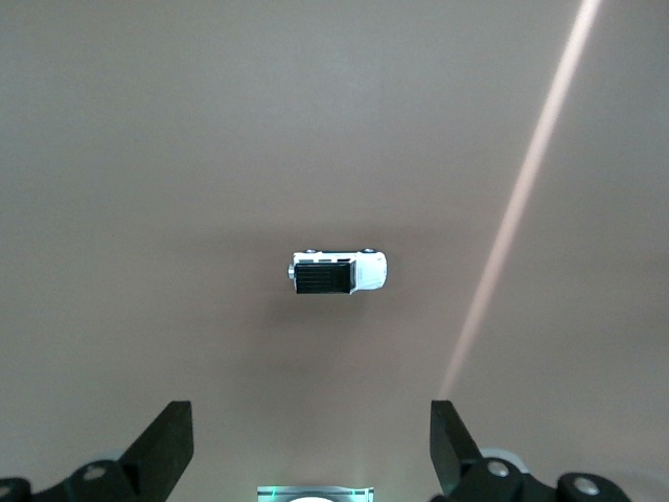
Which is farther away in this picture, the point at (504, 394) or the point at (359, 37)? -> the point at (504, 394)
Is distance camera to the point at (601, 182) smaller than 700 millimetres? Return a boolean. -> true
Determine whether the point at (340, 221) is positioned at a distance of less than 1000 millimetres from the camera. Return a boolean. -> true
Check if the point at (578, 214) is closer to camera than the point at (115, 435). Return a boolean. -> true
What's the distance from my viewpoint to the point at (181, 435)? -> 142 millimetres
